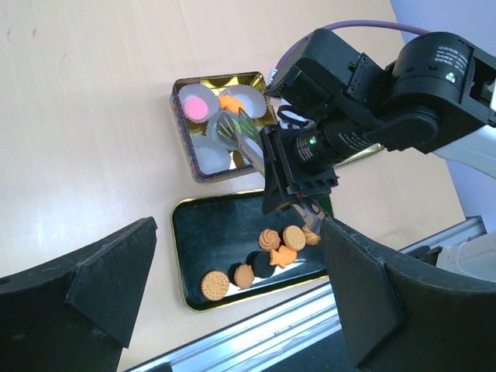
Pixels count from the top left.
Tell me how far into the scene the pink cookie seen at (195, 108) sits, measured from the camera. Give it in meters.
0.540 meters
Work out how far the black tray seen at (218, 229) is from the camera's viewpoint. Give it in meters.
0.529 meters
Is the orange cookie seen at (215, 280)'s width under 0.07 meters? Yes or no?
yes
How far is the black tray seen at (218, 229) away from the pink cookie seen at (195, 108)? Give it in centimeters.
21.8 centimeters
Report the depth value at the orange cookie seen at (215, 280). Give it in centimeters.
50.0 centimeters
